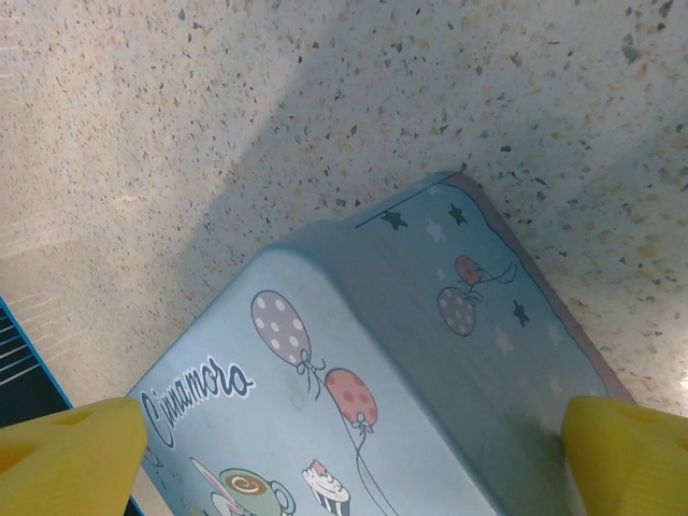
> is the camera less than 31 in away from the spot at pixel (75, 367)
yes
> What is the depth value of the spot at pixel (201, 299)?
10.0 in
> Say the depth of the spot at pixel (629, 291).
4.5 in
> I'd like to know how much farther the spot at pixel (160, 159) is than the spot at pixel (424, 349) from where the camera is.
5.8 in
> Measure the spot at pixel (629, 291) to the spot at pixel (424, 349), straight line.
2.9 in
